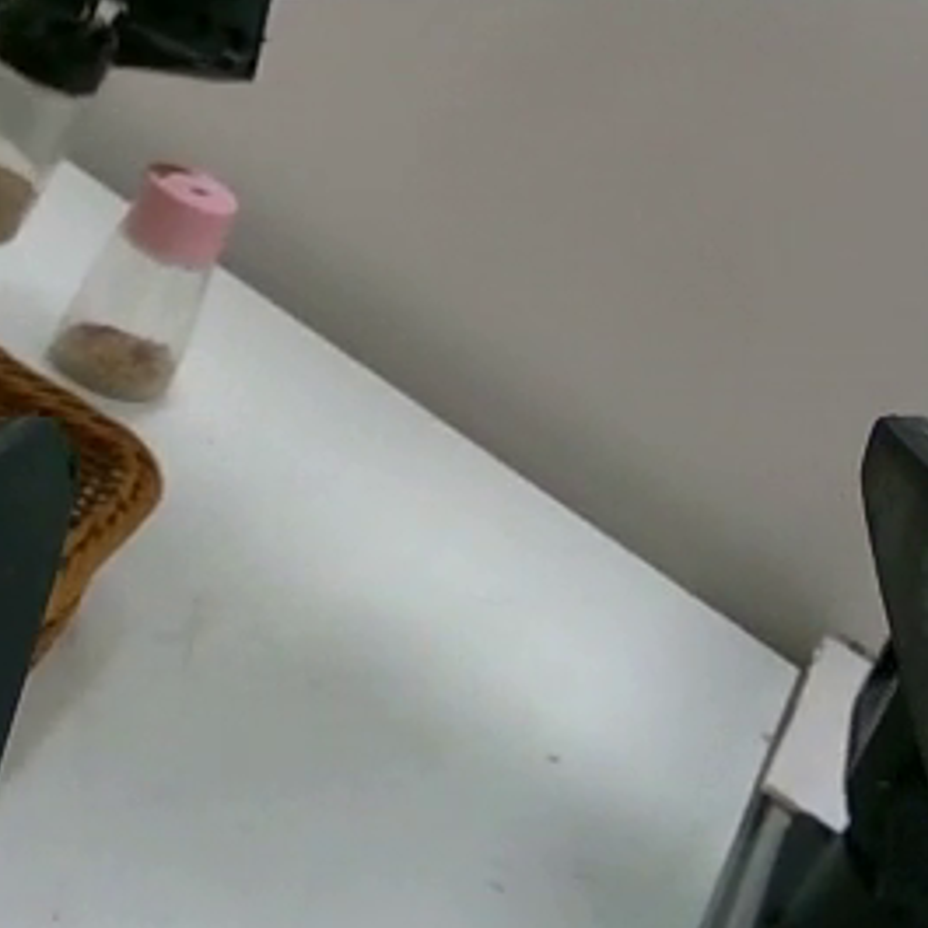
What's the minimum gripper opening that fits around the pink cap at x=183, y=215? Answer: 0.044m
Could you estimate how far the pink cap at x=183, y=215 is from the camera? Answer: 0.646m
